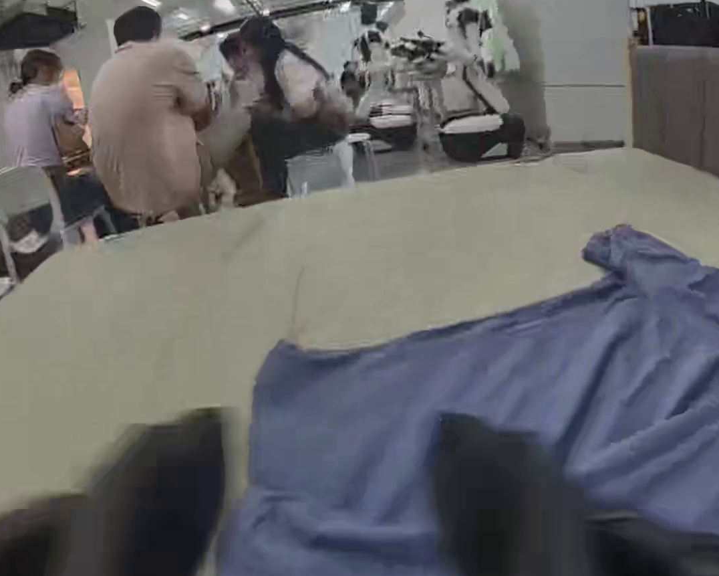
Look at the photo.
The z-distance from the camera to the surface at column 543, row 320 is 40.4cm.
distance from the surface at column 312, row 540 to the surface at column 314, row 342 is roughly 24.1cm
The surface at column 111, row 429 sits 34.3cm from the camera.
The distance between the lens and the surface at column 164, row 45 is 108.6cm.
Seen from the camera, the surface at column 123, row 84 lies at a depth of 102.0cm.
